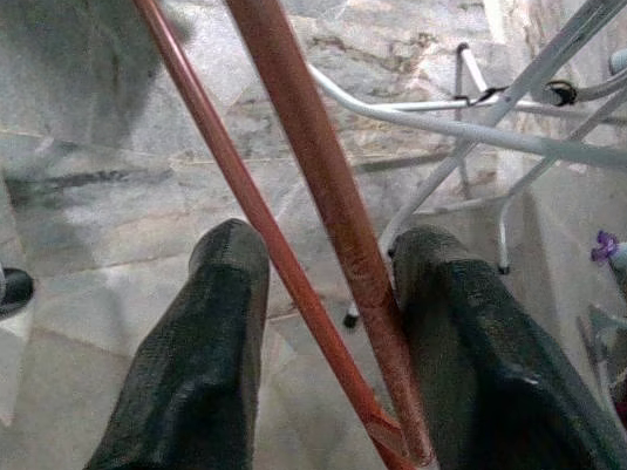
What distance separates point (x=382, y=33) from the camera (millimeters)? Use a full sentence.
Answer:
From the viewpoint of this photo, point (x=382, y=33) is 1119 millimeters away.
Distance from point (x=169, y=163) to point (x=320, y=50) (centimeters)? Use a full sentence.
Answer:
As the crow flies, point (x=320, y=50) to point (x=169, y=163) is 42.8 centimeters.
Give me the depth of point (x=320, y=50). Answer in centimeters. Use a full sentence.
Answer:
Relative to the camera, point (x=320, y=50) sits at a depth of 102.8 centimeters.
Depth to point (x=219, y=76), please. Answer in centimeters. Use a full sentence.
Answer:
From the viewpoint of this photo, point (x=219, y=76) is 90.7 centimeters away.
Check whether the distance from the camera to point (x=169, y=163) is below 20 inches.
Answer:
no
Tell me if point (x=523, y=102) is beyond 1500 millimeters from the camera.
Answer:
no
